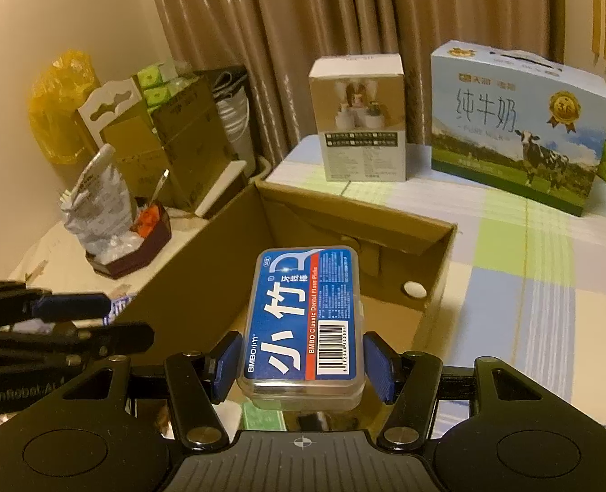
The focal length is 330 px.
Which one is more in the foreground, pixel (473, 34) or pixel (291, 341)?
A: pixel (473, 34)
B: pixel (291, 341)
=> B
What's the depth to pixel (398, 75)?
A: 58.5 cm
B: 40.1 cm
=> B
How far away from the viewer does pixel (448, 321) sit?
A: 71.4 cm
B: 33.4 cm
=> B
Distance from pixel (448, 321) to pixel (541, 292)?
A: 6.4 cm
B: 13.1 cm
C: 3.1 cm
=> B
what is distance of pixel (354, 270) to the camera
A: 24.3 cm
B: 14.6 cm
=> B
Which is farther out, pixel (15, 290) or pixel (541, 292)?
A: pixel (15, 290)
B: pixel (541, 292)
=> B
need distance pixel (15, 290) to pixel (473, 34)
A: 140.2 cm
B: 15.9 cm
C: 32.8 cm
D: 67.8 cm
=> A
